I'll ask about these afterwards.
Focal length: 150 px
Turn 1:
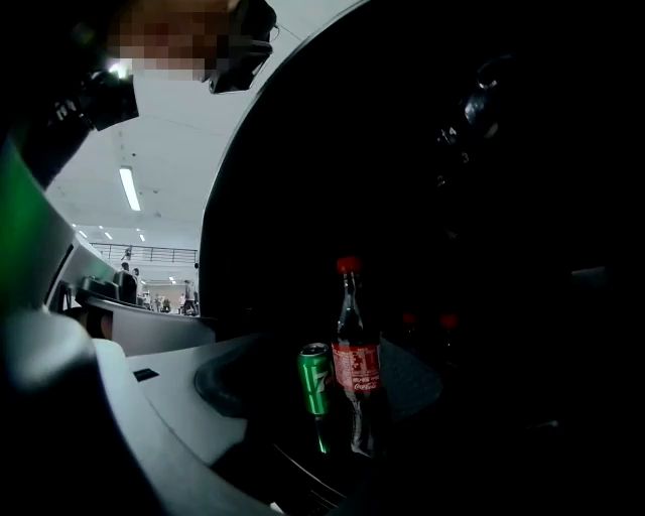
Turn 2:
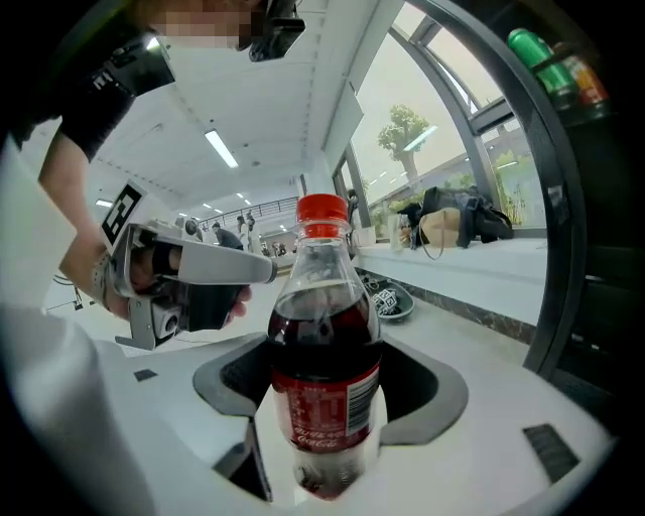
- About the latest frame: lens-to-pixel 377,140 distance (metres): 1.4
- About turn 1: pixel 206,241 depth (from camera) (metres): 0.2
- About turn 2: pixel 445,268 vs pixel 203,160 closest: pixel 445,268
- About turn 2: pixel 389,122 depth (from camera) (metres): 1.1
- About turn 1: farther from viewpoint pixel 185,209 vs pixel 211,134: pixel 185,209
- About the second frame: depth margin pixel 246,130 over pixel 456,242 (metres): 1.4
